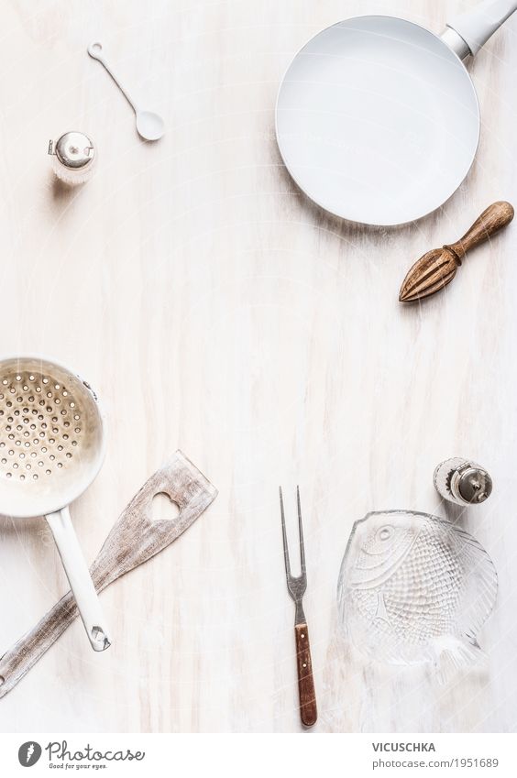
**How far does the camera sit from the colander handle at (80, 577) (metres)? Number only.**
1.22

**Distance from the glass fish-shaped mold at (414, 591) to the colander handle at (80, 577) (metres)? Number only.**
0.39

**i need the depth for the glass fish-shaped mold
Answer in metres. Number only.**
1.31

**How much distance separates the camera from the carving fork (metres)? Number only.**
1.30

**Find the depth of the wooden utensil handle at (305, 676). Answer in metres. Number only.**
1.30

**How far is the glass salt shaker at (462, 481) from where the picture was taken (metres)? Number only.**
1.26

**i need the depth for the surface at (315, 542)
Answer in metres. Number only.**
1.32

